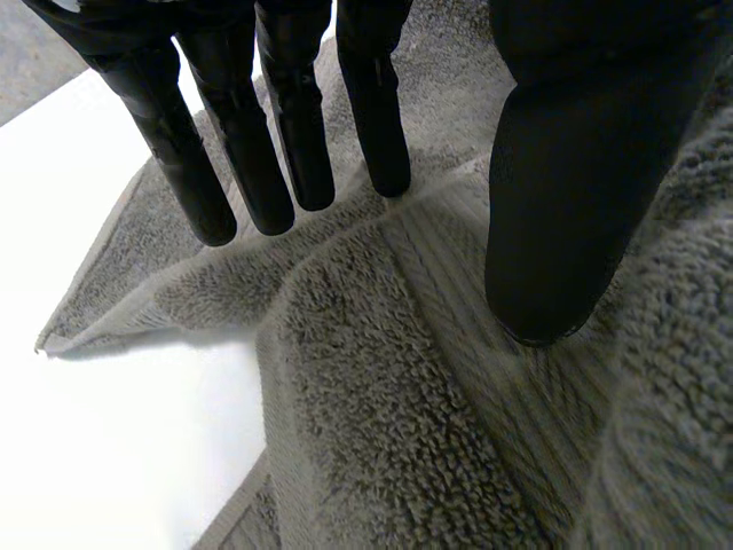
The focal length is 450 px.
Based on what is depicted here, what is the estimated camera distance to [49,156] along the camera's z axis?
413mm

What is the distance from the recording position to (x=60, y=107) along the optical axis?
20.13 inches

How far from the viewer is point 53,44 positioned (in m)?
0.55

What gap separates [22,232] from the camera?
0.33 meters

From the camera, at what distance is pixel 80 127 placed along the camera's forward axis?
1.434 feet

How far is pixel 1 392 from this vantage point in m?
0.22

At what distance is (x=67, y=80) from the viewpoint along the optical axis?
1.874 ft

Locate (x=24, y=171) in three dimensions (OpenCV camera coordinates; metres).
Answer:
(-0.316, -0.099, 0.410)

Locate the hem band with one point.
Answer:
(441, 298)

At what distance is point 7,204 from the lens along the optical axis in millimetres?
369

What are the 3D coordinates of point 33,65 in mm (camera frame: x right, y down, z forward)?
(-409, -261, 546)
